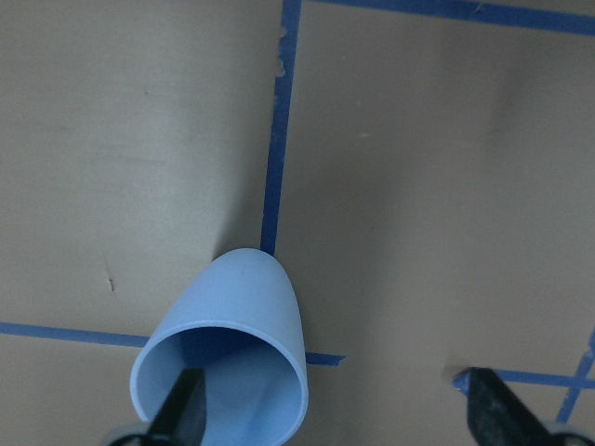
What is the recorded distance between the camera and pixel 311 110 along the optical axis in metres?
0.25

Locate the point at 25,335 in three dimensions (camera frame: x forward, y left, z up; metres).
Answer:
(0.310, 0.198, -0.080)

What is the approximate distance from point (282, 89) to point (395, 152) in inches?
3.06

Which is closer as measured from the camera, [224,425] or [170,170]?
[224,425]

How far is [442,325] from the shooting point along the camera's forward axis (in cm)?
30.6

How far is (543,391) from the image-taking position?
0.33m

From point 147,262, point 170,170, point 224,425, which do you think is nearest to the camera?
point 224,425

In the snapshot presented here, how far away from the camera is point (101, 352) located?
315 mm

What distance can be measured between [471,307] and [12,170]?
0.31 meters

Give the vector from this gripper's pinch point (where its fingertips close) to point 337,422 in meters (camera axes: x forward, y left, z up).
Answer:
(0.177, -0.017, -0.097)

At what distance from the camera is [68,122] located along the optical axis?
257mm

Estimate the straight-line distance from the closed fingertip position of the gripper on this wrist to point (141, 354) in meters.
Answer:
0.09

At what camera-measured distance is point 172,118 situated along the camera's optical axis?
25.6 cm

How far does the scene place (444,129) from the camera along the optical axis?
0.26 meters

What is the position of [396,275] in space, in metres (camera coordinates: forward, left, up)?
(0.292, -0.065, -0.034)

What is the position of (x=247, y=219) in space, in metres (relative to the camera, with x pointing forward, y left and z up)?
(0.278, 0.034, 0.003)

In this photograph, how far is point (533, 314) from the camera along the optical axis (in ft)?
0.99

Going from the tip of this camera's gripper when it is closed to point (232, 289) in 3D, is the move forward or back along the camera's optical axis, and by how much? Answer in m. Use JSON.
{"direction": "forward", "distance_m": 0.056}

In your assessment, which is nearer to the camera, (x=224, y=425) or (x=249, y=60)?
(x=224, y=425)

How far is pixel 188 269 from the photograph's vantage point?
0.29 meters

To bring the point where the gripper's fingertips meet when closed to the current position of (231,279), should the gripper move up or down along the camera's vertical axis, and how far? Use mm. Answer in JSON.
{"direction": "up", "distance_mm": 29}

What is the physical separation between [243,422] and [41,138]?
20.3 centimetres

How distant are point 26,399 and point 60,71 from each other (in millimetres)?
249

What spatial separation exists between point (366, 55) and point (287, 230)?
0.12 m

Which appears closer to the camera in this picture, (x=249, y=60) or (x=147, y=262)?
(x=249, y=60)

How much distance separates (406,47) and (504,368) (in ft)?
0.78

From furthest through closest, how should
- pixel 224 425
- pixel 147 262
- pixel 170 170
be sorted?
pixel 147 262 → pixel 170 170 → pixel 224 425
